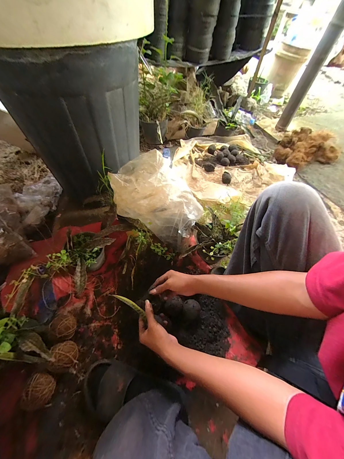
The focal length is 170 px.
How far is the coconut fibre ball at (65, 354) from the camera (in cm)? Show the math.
Edges: (65, 341), (65, 371)
Actual span ≈ 8.2 cm
Apparent span = 371 − 341 = 30 px
Distance from the camera = focal length × actual span / apparent span = 170 × 8.2 / 30 = 46.5 cm
